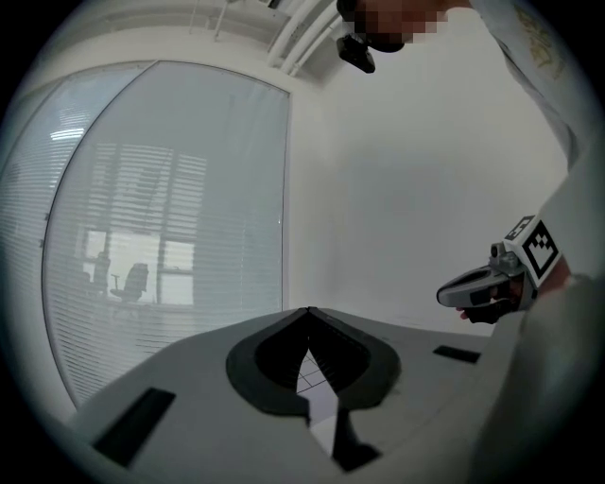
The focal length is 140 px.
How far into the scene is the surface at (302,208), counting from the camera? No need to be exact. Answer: 26 in.
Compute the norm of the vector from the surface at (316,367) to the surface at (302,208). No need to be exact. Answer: 26 in.
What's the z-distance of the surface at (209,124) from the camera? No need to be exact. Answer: 19 in.
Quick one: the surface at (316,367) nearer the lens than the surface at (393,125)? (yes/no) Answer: Yes.
